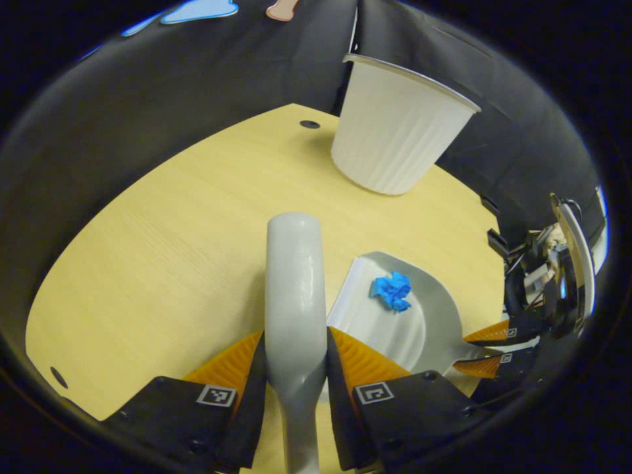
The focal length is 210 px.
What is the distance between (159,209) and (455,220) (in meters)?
0.660

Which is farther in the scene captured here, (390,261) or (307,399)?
(390,261)

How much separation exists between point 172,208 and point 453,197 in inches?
28.08

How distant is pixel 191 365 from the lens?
0.577 ft

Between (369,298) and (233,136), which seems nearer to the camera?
(369,298)

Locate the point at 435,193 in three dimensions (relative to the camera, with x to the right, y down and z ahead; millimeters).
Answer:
(340, -139, 516)

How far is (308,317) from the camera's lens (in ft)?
0.397

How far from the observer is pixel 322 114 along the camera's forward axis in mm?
668

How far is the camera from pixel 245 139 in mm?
463

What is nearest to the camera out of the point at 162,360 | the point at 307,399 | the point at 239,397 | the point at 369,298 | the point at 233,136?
the point at 239,397

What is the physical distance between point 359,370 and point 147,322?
263 millimetres

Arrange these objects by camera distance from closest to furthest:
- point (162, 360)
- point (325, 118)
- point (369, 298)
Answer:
point (162, 360)
point (369, 298)
point (325, 118)

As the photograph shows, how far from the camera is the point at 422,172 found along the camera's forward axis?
14.46 inches

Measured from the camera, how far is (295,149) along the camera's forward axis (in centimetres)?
47.6

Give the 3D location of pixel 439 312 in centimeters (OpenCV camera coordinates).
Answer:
(18.8, 12.5, 25.8)

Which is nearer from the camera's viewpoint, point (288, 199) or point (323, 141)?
point (288, 199)

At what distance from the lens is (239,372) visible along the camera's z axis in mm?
82

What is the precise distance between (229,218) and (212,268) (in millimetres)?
99

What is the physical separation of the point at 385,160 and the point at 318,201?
0.154 meters

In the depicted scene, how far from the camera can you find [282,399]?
96 millimetres

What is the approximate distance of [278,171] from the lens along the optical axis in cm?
40.8

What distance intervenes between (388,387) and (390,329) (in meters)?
0.226

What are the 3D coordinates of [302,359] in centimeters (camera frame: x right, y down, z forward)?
(-0.6, 8.5, 10.8)
